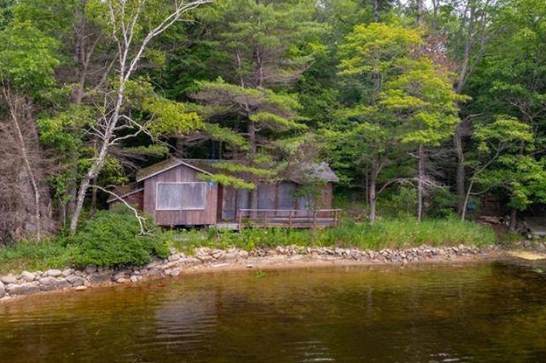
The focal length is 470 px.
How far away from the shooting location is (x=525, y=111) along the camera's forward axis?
2674 cm

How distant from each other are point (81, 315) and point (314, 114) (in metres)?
18.6

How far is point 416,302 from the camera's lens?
1484 cm

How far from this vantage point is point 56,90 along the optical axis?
16.7 meters

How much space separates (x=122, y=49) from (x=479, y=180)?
19.1 metres

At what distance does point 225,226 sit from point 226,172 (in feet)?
8.14

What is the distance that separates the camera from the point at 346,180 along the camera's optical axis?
1022 inches

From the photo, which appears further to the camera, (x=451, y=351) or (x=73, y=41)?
(x=73, y=41)

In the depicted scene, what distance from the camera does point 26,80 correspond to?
1601cm

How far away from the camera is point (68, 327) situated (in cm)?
1086

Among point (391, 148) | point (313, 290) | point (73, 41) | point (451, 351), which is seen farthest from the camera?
point (391, 148)

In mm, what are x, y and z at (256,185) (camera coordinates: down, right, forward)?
(235, -821, 22606)

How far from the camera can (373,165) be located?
24.2m

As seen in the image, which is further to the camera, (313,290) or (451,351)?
(313,290)

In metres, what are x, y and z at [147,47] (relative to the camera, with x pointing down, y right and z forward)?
(-5.78, -5.48, 20.39)

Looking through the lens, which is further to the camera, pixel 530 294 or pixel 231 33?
pixel 231 33

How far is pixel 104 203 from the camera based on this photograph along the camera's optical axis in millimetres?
21295

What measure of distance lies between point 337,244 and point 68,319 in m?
13.2

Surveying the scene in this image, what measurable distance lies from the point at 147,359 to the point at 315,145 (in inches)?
538

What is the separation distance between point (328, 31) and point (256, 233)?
1133cm

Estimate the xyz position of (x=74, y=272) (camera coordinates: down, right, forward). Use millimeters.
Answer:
(2989, -6521, 14807)

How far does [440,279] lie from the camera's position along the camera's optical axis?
59.9ft

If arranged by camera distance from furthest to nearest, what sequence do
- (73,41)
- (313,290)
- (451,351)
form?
(73,41)
(313,290)
(451,351)
